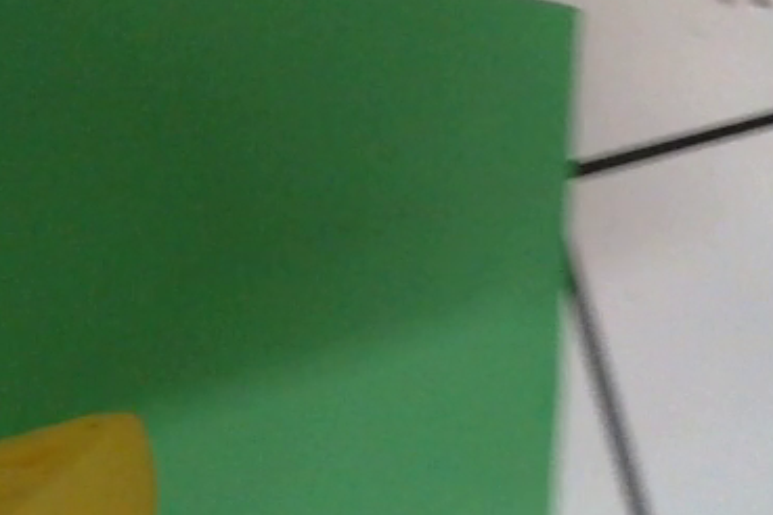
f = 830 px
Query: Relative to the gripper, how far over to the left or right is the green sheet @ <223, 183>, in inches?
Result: Left 1.9in.
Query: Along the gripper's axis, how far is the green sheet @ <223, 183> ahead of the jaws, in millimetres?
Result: About 68mm.
